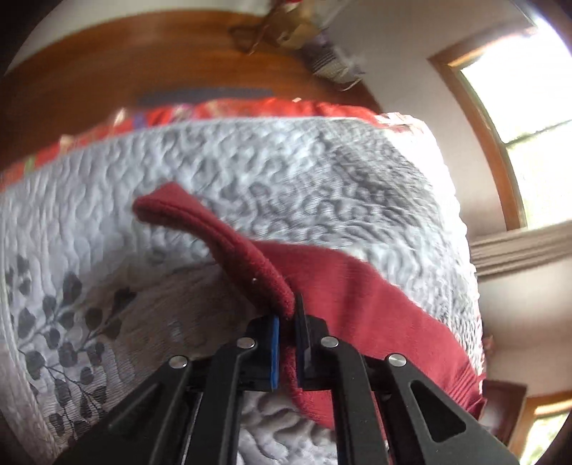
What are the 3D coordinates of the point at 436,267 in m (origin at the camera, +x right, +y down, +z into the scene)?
(0.195, 0.032, 0.235)

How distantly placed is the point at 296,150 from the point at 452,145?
162.1 centimetres

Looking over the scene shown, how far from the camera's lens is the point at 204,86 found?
3.010 feet

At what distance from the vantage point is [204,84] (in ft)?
3.02

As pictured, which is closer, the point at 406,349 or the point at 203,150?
the point at 406,349

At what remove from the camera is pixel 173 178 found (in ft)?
0.63

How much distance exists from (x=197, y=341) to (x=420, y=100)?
6.272 ft

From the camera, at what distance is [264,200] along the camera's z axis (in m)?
0.24

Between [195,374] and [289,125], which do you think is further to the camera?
[289,125]

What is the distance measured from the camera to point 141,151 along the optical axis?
0.578 feet

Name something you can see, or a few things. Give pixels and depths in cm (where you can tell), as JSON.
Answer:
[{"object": "window", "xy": [529, 118]}, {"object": "quilt", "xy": [322, 179], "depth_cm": 27.8}]

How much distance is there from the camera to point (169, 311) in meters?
0.14

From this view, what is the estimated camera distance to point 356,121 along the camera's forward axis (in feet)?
1.25

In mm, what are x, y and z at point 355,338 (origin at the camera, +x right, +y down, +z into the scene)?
(54, 73, 153)

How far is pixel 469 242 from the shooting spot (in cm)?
124.8

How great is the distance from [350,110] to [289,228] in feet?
1.51

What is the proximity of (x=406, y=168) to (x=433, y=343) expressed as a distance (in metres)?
0.30

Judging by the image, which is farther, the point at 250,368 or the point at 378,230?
the point at 378,230
